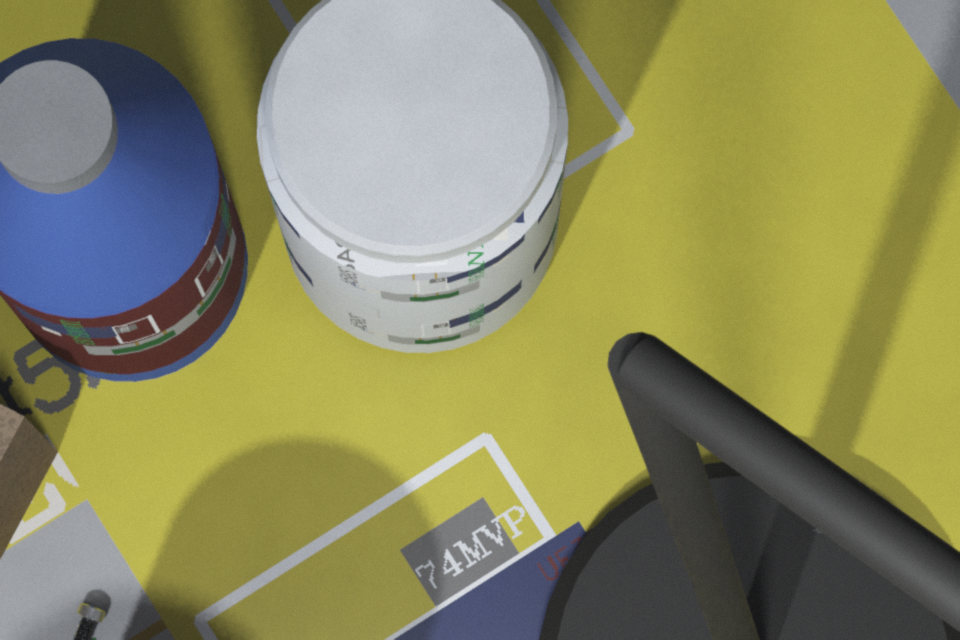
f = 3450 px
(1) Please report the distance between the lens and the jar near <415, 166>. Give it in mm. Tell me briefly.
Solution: It's about 867 mm away.
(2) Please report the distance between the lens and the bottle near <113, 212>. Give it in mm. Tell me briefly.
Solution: It's about 853 mm away.
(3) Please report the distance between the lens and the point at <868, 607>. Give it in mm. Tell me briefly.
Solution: It's about 975 mm away.
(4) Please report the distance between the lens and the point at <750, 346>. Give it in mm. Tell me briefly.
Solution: It's about 1006 mm away.
